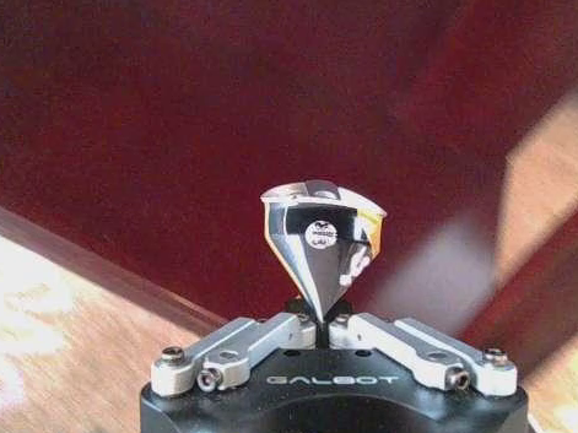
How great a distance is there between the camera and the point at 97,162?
58.0 cm

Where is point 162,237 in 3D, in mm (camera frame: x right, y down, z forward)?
(-143, 23, 548)

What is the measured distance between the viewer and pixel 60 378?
54.0 cm

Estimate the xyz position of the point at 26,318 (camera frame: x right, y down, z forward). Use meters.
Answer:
(-0.308, 0.119, 0.567)

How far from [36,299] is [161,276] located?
177mm

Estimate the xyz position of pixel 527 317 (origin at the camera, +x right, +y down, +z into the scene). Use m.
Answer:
(0.198, 0.084, 0.400)

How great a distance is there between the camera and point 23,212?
52.7cm

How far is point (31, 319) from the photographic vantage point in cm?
56.8

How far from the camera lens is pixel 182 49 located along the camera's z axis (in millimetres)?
685

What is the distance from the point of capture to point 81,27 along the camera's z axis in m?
0.66

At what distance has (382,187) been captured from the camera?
670mm

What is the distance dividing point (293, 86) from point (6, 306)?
477mm

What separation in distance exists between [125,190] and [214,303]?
0.17 meters

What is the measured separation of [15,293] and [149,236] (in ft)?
0.61

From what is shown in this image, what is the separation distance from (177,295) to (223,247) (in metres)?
0.08

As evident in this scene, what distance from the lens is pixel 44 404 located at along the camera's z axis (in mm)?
522

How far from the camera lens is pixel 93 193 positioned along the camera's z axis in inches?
21.98

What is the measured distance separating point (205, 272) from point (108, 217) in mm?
129
